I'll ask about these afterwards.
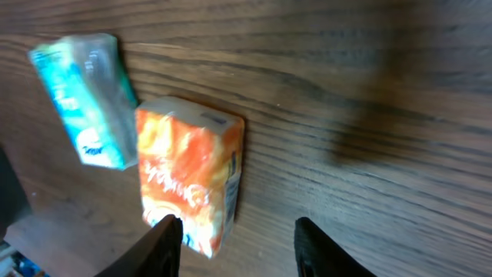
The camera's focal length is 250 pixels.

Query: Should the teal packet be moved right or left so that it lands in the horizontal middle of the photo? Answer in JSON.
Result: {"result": "right"}
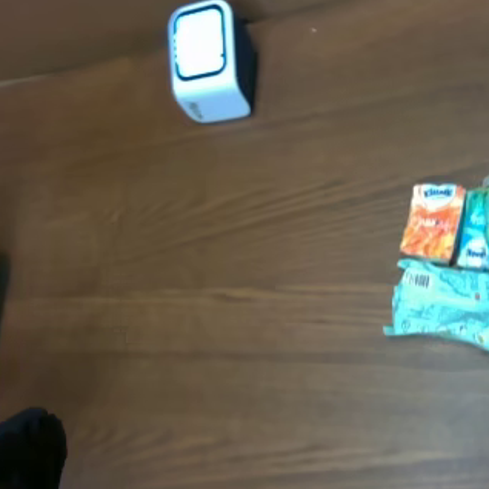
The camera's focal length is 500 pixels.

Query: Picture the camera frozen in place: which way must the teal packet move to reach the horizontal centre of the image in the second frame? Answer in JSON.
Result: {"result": "left"}
